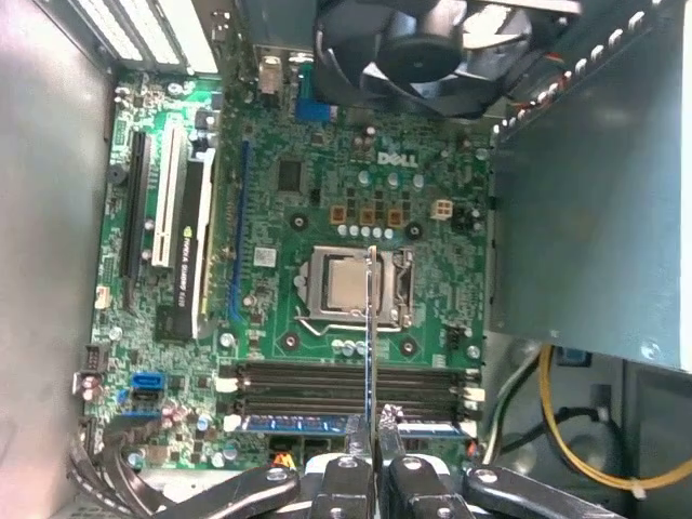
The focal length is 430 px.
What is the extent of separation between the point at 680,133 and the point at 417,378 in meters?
0.185

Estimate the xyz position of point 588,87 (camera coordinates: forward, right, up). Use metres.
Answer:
(0.203, 0.117, 0.085)

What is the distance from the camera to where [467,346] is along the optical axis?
0.281 metres

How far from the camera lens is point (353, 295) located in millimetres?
270

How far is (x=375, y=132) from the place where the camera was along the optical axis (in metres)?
0.284

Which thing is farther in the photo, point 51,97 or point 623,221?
point 51,97

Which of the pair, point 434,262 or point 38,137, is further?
point 434,262

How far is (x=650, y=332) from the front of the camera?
15.7 centimetres

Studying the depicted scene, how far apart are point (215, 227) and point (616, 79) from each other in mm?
191

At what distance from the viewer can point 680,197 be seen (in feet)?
0.484

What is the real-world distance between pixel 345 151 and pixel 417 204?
59mm

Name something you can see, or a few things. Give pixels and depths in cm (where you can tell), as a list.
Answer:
- processor socket (351, 288): 27.1 cm
- fan (433, 53): 17.8 cm
- ram (371, 324)
- bluish stick (303, 423): 25.1 cm

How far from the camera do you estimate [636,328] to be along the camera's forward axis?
0.163 m

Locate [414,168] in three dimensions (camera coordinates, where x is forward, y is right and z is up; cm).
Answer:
(28.6, 4.7, 6.5)

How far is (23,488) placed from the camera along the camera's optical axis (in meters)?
0.209

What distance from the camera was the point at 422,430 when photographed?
250 millimetres

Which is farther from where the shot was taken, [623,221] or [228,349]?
[228,349]

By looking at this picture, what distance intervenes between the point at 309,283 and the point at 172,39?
15.9 centimetres
